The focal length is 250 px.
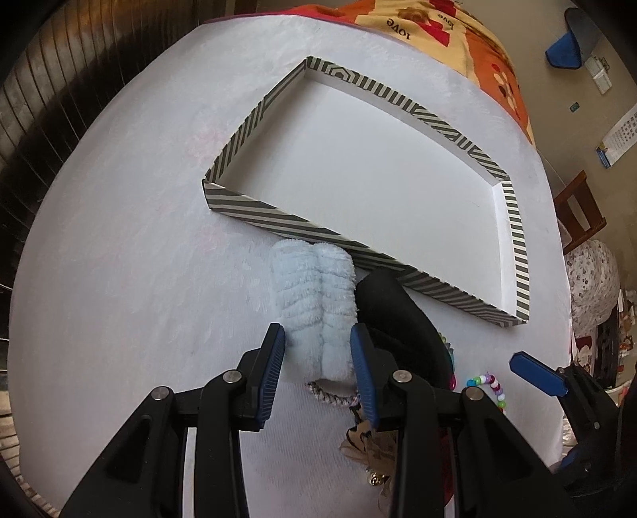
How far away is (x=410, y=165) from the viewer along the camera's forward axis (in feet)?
0.793

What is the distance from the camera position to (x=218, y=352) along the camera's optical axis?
0.466ft

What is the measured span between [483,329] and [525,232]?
0.780 ft

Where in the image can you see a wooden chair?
(581, 210)

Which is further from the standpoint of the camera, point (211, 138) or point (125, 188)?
point (211, 138)

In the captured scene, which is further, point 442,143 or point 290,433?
point 442,143

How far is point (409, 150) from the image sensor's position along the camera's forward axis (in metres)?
0.251

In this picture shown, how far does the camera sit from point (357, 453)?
0.411 ft

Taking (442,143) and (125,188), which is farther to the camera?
(442,143)

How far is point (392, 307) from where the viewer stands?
5.85 inches

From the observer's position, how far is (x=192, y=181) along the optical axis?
16.8cm

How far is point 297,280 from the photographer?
127 millimetres

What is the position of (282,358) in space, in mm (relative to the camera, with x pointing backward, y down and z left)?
(-110, 43, 17)

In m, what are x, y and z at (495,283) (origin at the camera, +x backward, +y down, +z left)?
(-0.237, 0.020, -0.211)

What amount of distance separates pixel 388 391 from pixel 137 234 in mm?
186

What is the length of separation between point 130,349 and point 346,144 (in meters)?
0.255

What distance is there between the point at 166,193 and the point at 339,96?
224 mm

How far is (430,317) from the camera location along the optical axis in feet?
0.638
